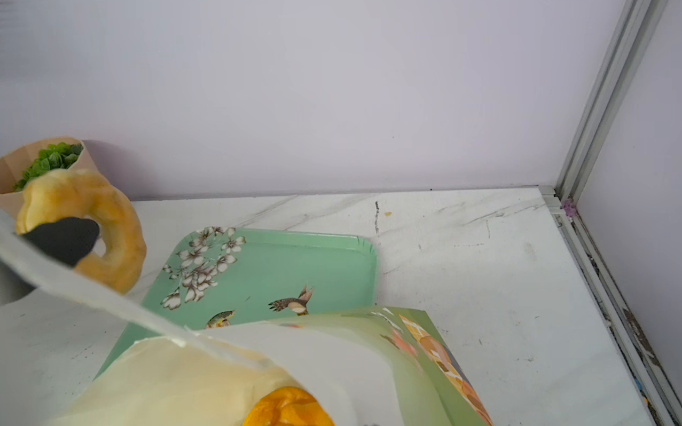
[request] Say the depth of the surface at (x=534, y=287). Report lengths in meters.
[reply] The depth of the surface at (x=534, y=287) is 0.462 meters.
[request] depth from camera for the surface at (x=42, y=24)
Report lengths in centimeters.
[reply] Relative to the camera, the surface at (x=42, y=24) sits at a depth of 52.9 centimeters.
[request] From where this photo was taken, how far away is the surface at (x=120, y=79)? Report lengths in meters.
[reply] The distance between the lens and the surface at (x=120, y=79) is 0.566 meters.
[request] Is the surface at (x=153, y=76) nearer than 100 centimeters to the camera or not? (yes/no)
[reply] Yes.
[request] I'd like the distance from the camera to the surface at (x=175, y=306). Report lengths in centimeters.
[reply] In this image, the depth of the surface at (x=175, y=306) is roughly 48.5 centimeters.
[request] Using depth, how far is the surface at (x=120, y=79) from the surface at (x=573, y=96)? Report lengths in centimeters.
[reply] The estimated distance from the surface at (x=573, y=96) to the surface at (x=120, y=79) is 67.2 centimeters.
